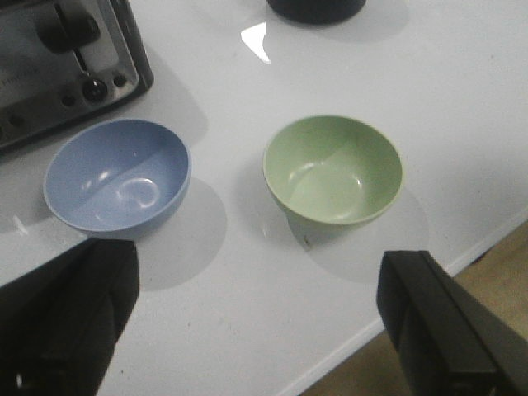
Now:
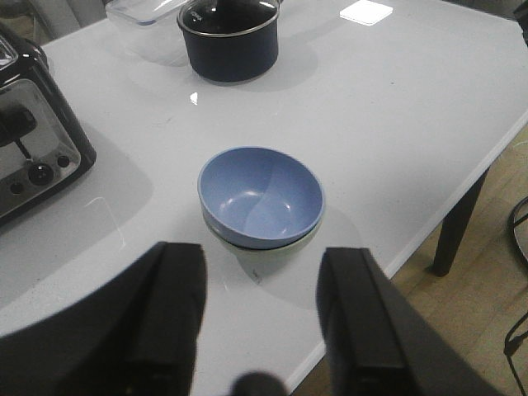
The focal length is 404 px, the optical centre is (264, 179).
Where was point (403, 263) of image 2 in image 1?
[472, 262]
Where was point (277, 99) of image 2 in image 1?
[356, 51]
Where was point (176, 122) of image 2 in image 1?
[241, 59]
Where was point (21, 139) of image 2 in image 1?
[81, 48]
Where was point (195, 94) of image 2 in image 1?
[266, 31]
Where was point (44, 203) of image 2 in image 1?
[95, 121]
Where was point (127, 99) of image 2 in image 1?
[192, 24]
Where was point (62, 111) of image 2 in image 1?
[127, 24]
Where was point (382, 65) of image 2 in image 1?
[482, 33]
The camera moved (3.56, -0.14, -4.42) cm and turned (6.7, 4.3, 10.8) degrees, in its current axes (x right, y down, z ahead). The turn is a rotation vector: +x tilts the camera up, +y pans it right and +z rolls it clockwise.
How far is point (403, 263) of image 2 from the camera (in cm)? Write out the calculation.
In image 1: (472, 262)
Lens distortion: small
With the camera's turn undone = (472, 262) rotated by (-6.7, -4.3, -10.8) degrees = (456, 271)
Parallax in x = 456 − 403 = 53 px
Pixels from centre = 456 − 264 = 192 px
Depth = (focal length × move right − pixels from centre × move ahead) ÷ parallax = (404 × 3.56 − 192 × (-4.42)) ÷ 53 = (1438.24 − (-848.64)) ÷ 53 = 2286.88 ÷ 53 = 43.1 cm
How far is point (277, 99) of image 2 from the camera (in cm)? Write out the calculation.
In image 1: (356, 51)
Lens distortion: small
With the camera's turn undone = (356, 51) rotated by (-6.7, -4.3, -10.8) degrees = (302, 91)
Parallax in x = 302 − 277 = 25 px
Pixels from centre = 302 − 264 = 38 px
Depth = (focal length × move right − pixels from centre × move ahead) ÷ parallax = (404 × 3.56 − 38 × (-4.42)) ÷ 25 = (1438.24 − (-167.96)) ÷ 25 = 1606.2 ÷ 25 = 64.2 cm
